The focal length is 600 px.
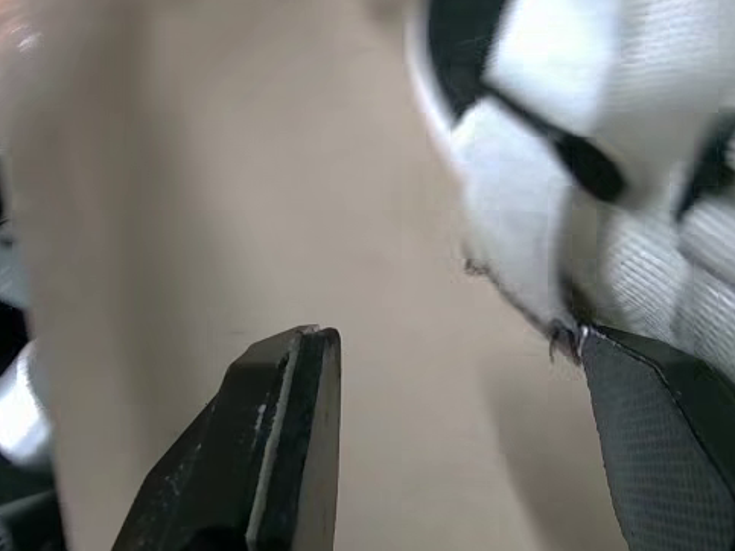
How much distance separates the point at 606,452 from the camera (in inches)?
3.82

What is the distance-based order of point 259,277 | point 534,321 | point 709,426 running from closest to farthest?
point 709,426 → point 534,321 → point 259,277

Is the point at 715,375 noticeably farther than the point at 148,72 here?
No

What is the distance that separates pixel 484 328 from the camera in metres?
0.12

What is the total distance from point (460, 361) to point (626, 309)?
0.04 meters

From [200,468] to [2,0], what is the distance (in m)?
0.26

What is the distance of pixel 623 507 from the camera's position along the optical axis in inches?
3.52

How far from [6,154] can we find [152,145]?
6.5 cm

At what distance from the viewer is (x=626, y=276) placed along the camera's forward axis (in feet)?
0.30

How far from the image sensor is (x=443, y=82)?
0.14 meters

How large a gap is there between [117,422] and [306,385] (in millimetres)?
102

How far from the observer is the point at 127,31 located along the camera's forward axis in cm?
20.9

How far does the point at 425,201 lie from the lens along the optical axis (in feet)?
0.46

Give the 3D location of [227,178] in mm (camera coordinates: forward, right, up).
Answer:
(169, -39, 27)

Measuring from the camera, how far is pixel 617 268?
3.64 inches

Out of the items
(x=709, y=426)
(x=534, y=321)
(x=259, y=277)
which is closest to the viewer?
(x=709, y=426)

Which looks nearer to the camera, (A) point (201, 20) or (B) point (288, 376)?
(B) point (288, 376)

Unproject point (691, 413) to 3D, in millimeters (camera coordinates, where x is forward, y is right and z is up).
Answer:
(64, 36, -15)

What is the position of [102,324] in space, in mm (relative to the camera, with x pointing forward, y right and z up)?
(168, -72, -13)

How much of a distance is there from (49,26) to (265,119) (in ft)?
0.38

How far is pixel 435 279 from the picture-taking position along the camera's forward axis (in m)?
0.13

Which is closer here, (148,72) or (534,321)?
(534,321)

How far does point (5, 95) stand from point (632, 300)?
22.9cm
